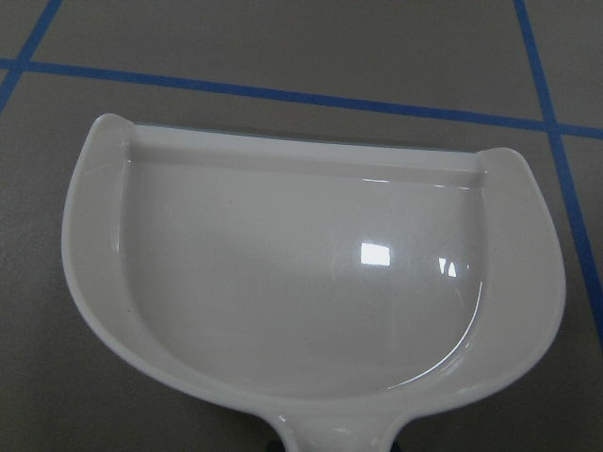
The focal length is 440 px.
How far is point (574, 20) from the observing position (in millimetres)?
390

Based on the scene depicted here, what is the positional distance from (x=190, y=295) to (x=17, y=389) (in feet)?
0.31

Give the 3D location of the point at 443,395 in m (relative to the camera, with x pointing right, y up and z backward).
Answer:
(0.057, -0.068, -0.177)

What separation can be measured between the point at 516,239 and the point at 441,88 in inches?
5.71

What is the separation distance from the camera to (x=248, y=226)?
0.828 feet

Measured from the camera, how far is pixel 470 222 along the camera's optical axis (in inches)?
10.43

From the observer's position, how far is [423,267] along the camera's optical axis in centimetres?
25.0

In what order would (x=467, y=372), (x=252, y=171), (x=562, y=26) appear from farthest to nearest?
1. (x=562, y=26)
2. (x=252, y=171)
3. (x=467, y=372)

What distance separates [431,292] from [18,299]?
0.737 ft

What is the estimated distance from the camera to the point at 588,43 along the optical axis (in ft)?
1.23

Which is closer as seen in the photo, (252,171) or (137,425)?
(137,425)

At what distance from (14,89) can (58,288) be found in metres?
0.16

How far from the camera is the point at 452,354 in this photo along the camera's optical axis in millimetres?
227

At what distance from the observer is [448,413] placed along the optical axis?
22.4cm

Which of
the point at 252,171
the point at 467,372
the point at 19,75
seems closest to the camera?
the point at 467,372

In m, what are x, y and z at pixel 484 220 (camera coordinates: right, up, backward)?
(0.111, 0.005, -0.266)

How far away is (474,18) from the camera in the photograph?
14.97 inches

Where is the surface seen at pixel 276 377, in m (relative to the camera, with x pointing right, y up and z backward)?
(-0.013, -0.074, -0.217)

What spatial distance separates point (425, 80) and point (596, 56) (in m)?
0.16

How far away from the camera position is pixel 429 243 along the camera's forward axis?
0.26 m

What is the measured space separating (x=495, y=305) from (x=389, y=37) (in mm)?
237

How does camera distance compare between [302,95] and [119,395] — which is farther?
[302,95]
